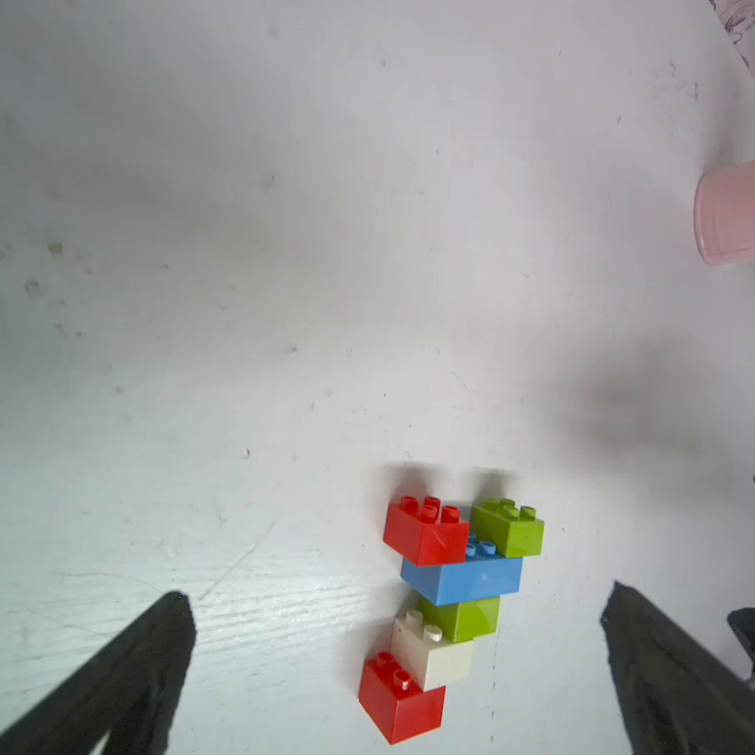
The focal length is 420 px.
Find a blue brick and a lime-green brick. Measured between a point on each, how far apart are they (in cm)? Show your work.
Blue brick: pixel (487, 575), depth ≈ 22.4 cm
Lime-green brick: pixel (508, 525), depth ≈ 23.5 cm
Difference across the image ≈ 2.5 cm
Depth difference = 23.5 − 22.4 = 1.1 cm
Straight-line distance = √(difference across the image² + depth difference²) = √(2.5² + 1.1²) = 2.7 cm
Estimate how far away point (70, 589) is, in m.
0.152
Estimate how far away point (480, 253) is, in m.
0.261
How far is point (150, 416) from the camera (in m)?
0.164
